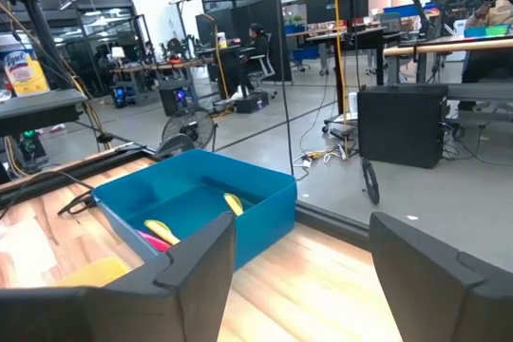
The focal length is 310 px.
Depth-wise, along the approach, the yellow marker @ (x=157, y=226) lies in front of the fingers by 276 mm.
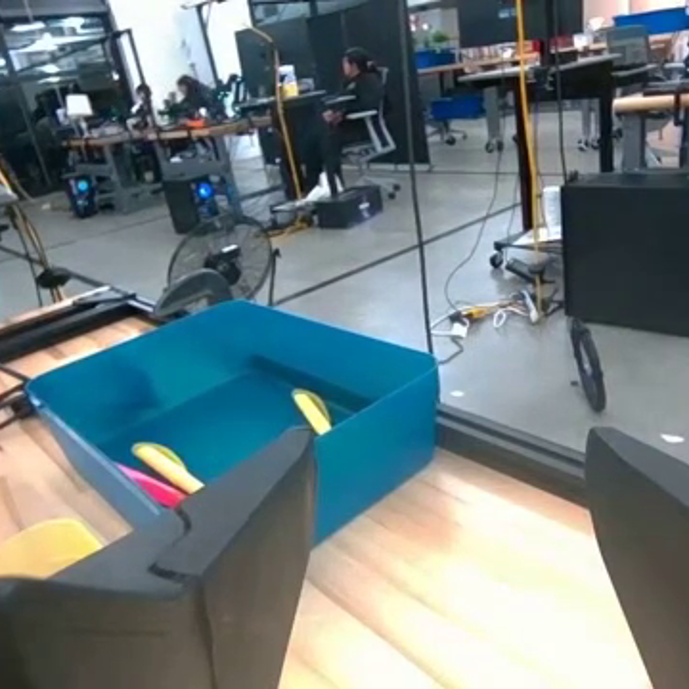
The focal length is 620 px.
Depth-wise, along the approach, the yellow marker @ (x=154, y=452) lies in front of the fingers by 281 mm.
